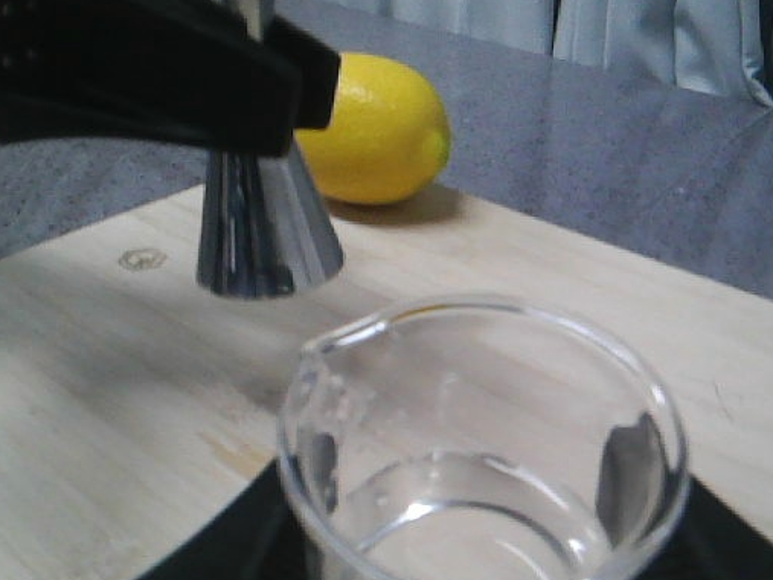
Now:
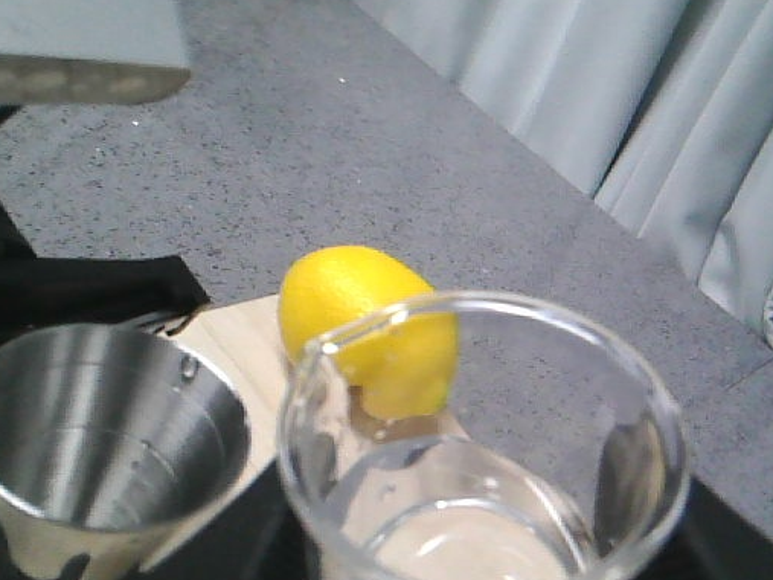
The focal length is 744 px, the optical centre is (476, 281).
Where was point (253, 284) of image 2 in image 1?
hidden
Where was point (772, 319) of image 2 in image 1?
[754, 77]
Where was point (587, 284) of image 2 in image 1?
[569, 107]
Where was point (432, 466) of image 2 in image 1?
moved
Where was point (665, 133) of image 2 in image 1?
out of view
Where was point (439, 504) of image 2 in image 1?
moved
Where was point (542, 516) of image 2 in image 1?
moved
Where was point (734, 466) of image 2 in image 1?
[762, 182]
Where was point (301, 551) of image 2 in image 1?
on the gripper
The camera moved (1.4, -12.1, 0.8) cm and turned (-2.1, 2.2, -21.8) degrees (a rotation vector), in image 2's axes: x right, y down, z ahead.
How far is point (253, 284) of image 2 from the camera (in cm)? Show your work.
Match in image 1: hidden, so can't triangulate
Estimated depth ≈ 40.1 cm
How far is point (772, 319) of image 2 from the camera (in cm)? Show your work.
Match in image 1: (754, 77)
Lens distortion: small
With the camera's turn undone = (754, 77) rotated by (2.1, -2.2, 21.8) degrees = (785, 164)
Parallax in y = 164 - 319 = -155 px
Pixels from centre = 164 - 281 = -117 px
Depth = (focal length · move down - pixels from centre · move ahead) / parallax = (744 · (-12.1) - (-117) · 0.8) / (-155) = (-9002.4 - (-93.6)) / (-155) = -8908.8 / (-155) = 57.5 cm
